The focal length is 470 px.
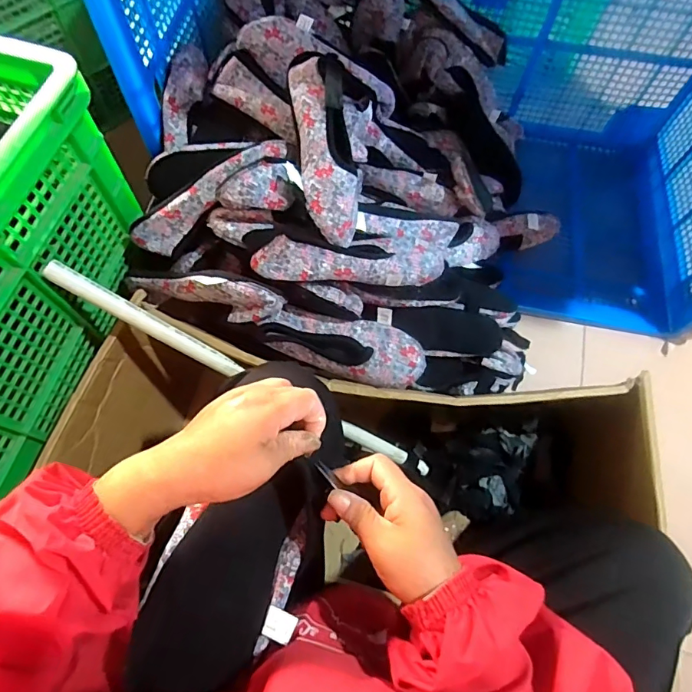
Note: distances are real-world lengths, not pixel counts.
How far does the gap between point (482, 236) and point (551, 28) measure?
530 millimetres

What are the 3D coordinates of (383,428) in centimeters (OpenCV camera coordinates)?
(7.1, 15.7, 89.6)

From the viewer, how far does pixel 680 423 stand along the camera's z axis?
1.611 meters

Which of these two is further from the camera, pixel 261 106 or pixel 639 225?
pixel 639 225

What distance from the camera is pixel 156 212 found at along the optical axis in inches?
25.12

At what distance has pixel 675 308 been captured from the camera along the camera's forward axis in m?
0.989

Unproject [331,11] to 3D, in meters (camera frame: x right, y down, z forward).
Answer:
(-0.028, -0.656, 0.922)

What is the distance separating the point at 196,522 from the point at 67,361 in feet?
1.208

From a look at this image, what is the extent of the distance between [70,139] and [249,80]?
0.287 metres

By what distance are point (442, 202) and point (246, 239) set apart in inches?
13.23

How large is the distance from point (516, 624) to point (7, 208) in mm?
581

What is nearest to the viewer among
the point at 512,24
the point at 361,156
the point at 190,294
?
the point at 190,294

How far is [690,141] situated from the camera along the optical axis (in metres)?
1.028

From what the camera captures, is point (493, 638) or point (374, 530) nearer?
point (493, 638)

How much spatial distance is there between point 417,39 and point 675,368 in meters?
1.440

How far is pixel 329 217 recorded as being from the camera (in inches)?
22.46

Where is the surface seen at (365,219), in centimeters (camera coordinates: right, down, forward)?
(2.8, -18.2, 67.3)

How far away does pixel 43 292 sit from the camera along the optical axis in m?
0.557

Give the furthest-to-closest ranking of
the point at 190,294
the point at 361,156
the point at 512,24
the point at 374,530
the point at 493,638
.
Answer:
the point at 512,24 > the point at 361,156 > the point at 190,294 > the point at 374,530 > the point at 493,638

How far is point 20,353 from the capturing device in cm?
54.8

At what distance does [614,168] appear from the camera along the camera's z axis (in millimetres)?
1140

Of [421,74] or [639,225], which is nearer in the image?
[421,74]

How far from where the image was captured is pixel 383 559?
33.4 centimetres
